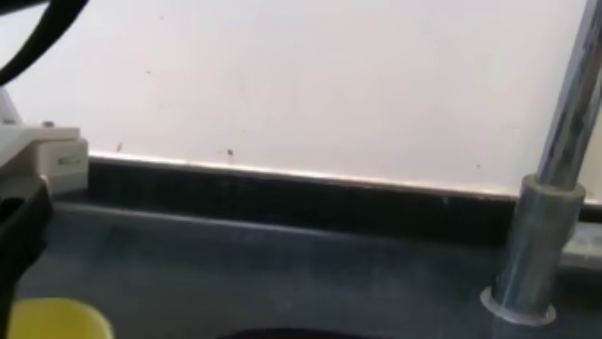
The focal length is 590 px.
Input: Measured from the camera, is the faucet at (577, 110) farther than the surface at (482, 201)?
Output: No.
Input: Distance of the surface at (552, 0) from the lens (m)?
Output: 0.462 m.
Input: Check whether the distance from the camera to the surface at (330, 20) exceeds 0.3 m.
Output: Yes.
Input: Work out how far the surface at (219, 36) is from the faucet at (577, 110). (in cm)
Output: 26.0 cm.
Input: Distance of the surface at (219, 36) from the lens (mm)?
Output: 479 mm.
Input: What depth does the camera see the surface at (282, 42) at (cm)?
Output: 47.8 cm.
